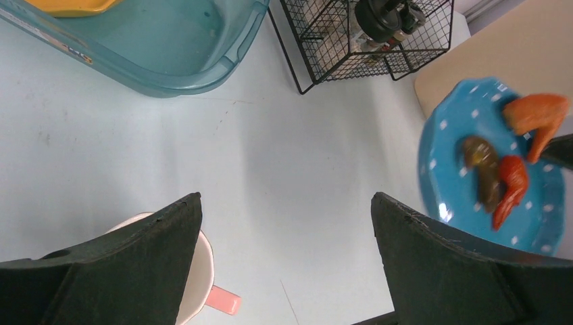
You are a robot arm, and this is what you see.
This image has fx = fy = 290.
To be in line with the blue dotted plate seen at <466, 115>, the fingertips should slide 17 centimeters right.
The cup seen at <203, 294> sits 12 centimeters from the gripper's fingertips.
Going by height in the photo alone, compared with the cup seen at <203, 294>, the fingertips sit higher.
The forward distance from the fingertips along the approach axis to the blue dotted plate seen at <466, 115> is 13 centimeters.
